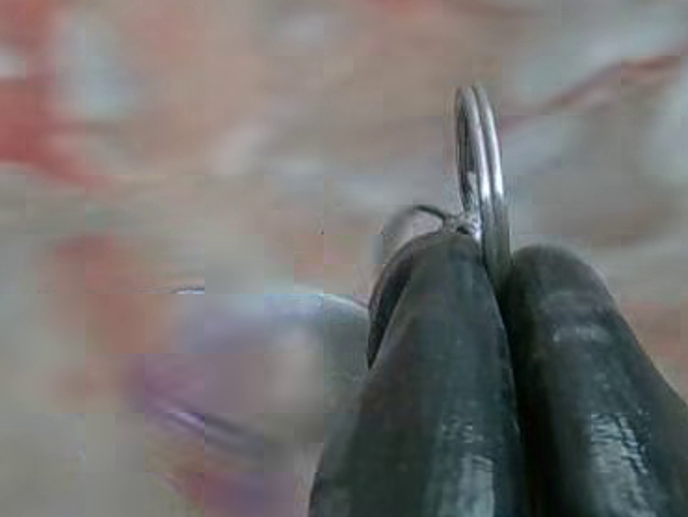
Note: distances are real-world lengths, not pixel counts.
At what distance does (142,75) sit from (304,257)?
0.090 m

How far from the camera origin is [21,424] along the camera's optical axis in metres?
0.327

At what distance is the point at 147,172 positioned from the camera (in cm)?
27.9

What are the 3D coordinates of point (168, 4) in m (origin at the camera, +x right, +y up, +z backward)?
(-0.056, 0.083, -0.251)

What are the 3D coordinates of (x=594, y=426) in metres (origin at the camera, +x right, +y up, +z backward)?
(0.020, -0.013, -0.059)

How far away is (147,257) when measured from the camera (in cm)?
29.5

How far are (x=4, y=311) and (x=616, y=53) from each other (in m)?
0.251

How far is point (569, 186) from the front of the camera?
30.2cm

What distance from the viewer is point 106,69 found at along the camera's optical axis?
0.259 meters

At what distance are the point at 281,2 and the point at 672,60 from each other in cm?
15.1

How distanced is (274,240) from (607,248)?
14.4 centimetres

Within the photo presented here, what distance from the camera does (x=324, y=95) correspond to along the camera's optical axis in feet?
0.891

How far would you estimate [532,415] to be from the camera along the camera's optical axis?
6.3cm

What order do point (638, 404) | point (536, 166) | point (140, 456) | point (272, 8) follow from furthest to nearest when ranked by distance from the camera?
point (140, 456) > point (536, 166) > point (272, 8) > point (638, 404)

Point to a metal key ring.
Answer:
(480, 172)

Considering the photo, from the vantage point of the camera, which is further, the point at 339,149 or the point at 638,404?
the point at 339,149

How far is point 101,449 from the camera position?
13.32 inches

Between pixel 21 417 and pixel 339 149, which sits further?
pixel 21 417
